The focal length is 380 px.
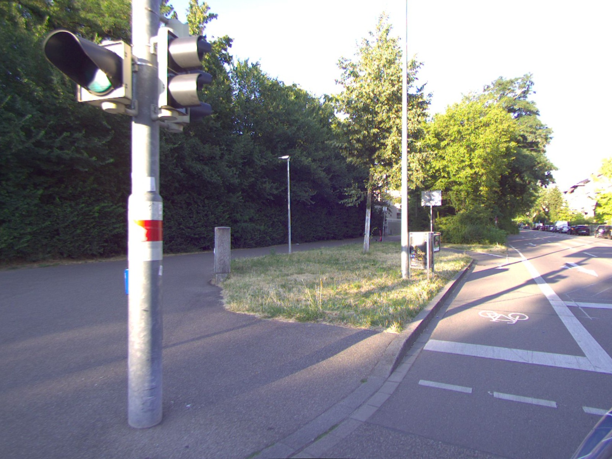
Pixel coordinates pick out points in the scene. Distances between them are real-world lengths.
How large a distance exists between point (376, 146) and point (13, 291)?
13.4 metres

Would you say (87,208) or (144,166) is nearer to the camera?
(87,208)

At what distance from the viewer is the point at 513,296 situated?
8.24 metres

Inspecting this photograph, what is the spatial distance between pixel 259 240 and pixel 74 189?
11977 mm

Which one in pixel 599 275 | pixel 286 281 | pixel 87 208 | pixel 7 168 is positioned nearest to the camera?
pixel 286 281

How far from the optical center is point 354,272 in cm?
1024

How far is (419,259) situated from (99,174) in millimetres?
11901

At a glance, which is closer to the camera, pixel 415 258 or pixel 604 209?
pixel 415 258

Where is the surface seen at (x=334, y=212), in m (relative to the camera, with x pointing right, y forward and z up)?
(2.61, 34.15, 1.48)

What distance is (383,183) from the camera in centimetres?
1719

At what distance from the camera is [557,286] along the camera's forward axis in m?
9.40

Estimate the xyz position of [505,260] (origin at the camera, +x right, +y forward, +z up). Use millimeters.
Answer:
(8889, 16801, -1319)

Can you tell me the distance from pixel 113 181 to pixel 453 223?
24254 millimetres

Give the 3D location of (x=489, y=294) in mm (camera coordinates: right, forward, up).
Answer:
(4115, 8476, -1403)

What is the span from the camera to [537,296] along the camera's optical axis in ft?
26.9

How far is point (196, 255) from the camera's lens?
1718 centimetres

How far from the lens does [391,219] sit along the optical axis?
7575cm

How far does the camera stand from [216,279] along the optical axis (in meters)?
9.49

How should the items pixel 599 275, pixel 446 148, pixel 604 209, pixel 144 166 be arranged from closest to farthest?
pixel 599 275 → pixel 144 166 → pixel 446 148 → pixel 604 209

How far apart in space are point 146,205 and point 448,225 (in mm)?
22280

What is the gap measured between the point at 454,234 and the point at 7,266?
87.3 feet

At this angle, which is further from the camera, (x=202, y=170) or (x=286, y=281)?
(x=202, y=170)

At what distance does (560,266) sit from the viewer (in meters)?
13.9
